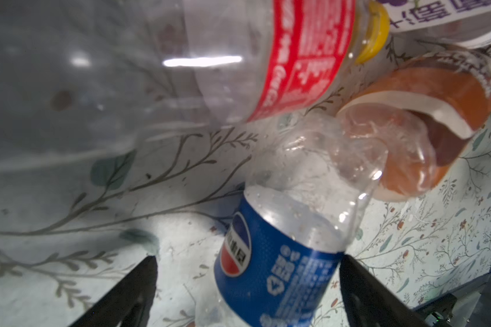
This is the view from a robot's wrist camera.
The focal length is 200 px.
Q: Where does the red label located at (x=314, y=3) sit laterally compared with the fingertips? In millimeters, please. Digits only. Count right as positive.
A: 18
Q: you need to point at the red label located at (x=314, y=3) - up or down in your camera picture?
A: up
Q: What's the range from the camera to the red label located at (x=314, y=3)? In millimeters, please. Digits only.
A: 50
